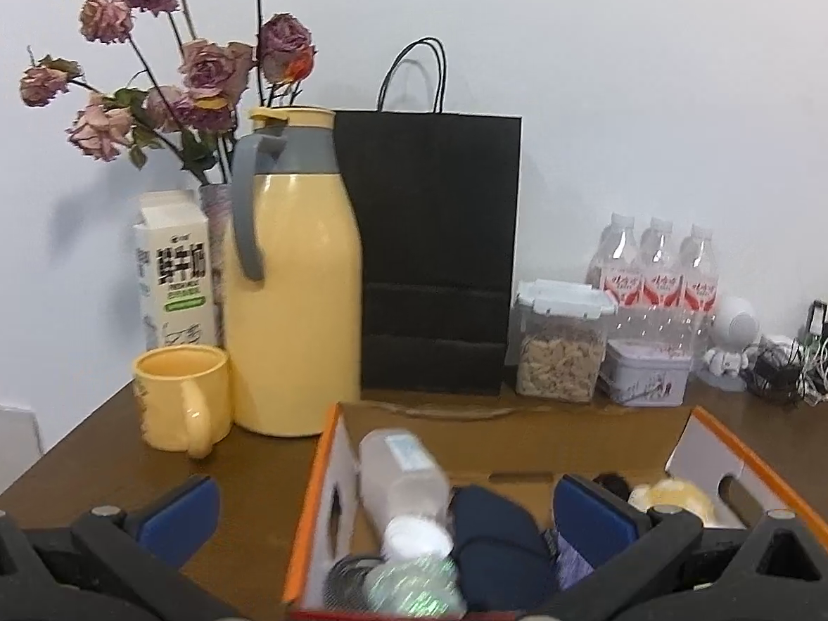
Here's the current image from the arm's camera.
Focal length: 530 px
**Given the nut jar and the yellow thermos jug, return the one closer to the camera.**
The yellow thermos jug

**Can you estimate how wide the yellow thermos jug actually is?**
Around 13.5 centimetres

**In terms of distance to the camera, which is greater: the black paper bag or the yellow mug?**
The black paper bag

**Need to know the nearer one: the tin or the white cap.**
The white cap

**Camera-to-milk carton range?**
Around 54.5 centimetres

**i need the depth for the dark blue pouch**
Around 29.3 centimetres

